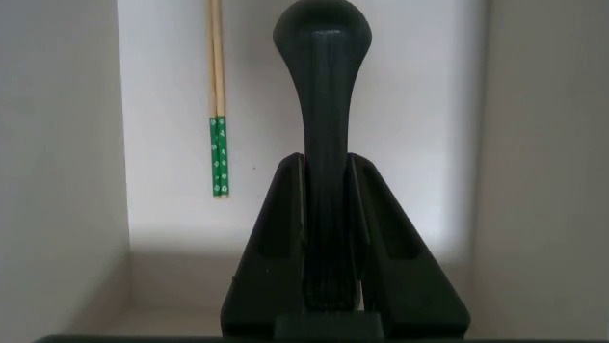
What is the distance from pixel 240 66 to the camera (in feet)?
0.946

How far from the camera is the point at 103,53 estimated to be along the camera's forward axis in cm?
26.6

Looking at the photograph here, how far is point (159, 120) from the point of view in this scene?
29.6cm

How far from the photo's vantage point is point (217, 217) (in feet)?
1.024

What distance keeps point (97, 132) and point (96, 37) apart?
0.261 ft

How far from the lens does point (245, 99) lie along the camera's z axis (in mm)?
293

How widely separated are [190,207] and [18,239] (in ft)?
0.439

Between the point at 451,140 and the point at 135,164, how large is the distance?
30.5cm

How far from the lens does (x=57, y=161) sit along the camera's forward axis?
0.730ft

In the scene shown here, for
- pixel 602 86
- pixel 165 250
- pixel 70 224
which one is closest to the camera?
pixel 602 86

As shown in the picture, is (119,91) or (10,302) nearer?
(10,302)

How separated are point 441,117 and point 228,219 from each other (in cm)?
22.9

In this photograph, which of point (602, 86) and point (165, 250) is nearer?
point (602, 86)

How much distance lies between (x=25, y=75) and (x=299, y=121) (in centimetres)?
19.8

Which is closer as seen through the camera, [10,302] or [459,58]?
[10,302]

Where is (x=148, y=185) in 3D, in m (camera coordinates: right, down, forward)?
(-0.152, 0.014, 0.303)

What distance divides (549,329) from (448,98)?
196 millimetres

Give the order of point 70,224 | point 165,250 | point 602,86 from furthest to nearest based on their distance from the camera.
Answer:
point 165,250, point 70,224, point 602,86

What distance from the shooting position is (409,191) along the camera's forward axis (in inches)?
12.12

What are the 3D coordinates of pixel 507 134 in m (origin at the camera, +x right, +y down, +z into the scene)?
(0.157, -0.029, 0.241)

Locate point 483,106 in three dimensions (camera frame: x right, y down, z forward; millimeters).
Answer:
(157, -57, 275)

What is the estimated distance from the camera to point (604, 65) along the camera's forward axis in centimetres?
15.9

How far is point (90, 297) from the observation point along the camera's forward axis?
0.844 ft
